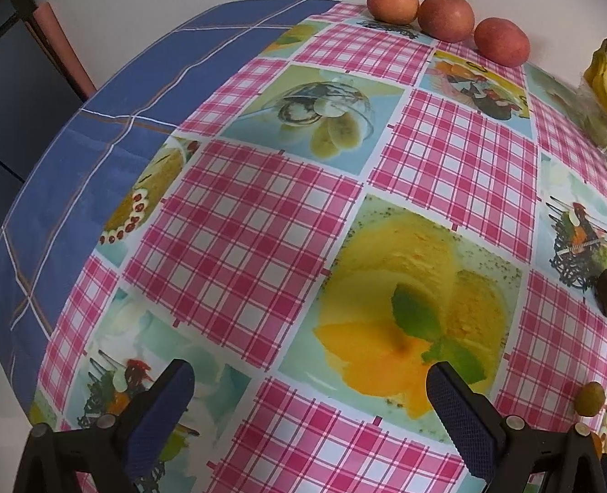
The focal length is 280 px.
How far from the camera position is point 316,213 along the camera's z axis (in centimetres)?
16.7

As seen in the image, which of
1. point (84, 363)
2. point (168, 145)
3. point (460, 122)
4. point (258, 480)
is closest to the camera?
point (258, 480)

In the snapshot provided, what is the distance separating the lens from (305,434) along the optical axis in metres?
0.12

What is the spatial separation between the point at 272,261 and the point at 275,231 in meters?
0.02

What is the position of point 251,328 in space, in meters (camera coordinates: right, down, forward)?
(-0.028, 0.044, 0.143)

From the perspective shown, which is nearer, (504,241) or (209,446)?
(209,446)

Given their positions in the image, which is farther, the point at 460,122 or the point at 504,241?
the point at 460,122

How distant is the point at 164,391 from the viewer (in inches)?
2.92

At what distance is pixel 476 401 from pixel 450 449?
0.07m

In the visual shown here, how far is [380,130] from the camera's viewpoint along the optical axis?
0.19 metres

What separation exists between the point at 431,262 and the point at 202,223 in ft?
0.47

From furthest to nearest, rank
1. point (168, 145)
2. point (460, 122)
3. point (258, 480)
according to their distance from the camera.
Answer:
point (168, 145) → point (460, 122) → point (258, 480)

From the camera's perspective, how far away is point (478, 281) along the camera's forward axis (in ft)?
0.46

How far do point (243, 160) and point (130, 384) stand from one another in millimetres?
168

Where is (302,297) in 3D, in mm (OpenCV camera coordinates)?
(0, 27, 147)

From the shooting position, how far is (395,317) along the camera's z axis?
13.8cm

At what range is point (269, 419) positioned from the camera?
122 millimetres

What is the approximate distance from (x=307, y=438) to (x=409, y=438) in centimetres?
5.3

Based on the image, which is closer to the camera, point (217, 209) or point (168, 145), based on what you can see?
point (217, 209)

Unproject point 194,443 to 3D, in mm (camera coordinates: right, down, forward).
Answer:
(-62, 106, 117)

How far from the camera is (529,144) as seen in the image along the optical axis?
0.17 m

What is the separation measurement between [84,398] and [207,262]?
139 millimetres

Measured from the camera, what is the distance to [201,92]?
240mm
